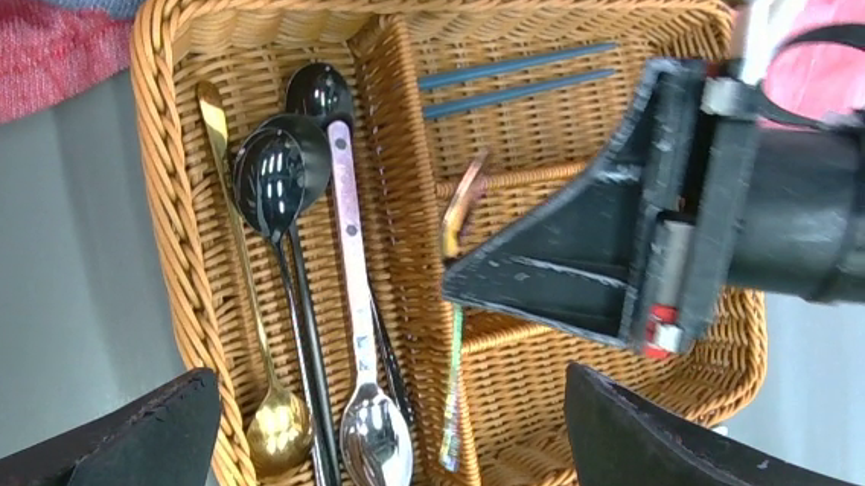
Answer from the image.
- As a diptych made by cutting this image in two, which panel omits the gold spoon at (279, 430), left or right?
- Right
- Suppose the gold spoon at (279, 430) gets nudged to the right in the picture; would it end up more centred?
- Yes
